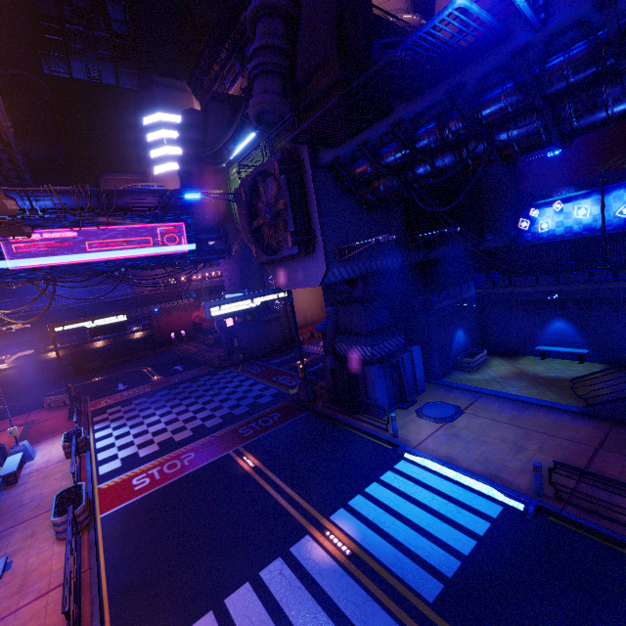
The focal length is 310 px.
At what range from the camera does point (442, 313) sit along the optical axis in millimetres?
19078

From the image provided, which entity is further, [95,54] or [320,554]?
[95,54]

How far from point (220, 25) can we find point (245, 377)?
5287 centimetres

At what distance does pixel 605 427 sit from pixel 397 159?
13.1m

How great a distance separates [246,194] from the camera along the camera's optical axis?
50.3 ft

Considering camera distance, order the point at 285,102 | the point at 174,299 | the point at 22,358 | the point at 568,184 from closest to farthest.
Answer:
the point at 285,102 → the point at 568,184 → the point at 22,358 → the point at 174,299

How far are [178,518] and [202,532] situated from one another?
4.82ft

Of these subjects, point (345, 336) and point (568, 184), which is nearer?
point (345, 336)

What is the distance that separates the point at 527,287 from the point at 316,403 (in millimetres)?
14966

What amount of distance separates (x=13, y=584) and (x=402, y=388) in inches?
643

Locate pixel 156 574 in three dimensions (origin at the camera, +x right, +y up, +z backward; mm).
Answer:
(-4718, -7863, -9406)

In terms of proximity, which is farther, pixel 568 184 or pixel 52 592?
pixel 568 184

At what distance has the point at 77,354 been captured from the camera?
43.4 metres

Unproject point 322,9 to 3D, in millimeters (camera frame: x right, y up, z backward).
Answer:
(555, 18148, -18703)

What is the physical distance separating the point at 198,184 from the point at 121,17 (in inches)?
2470

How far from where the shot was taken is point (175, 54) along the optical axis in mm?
67812

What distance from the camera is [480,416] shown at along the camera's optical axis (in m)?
14.5

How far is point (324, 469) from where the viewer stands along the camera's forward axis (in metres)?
13.0

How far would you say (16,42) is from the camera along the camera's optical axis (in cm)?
5019

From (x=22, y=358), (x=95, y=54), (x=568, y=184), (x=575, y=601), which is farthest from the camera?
(x=95, y=54)

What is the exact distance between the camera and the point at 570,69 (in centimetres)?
726

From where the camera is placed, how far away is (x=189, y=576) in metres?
9.16

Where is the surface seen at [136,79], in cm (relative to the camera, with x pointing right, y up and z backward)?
(-3889, 5138, -6894)
